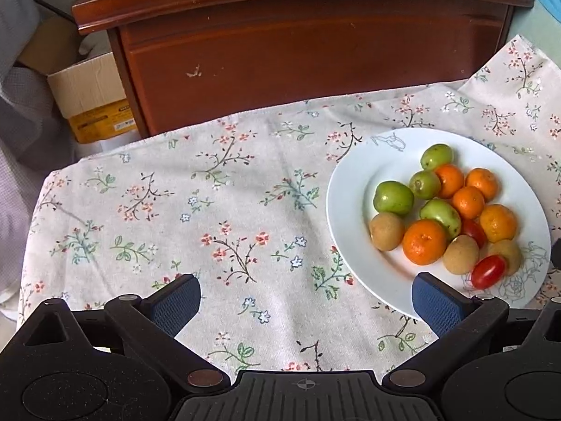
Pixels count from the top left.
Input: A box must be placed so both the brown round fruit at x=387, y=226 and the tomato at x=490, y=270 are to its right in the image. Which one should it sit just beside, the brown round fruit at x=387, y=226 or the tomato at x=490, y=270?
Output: the brown round fruit
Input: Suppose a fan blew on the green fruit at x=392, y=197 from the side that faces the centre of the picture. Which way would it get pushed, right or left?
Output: right
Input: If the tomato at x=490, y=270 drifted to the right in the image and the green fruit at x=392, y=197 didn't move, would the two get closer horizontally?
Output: no
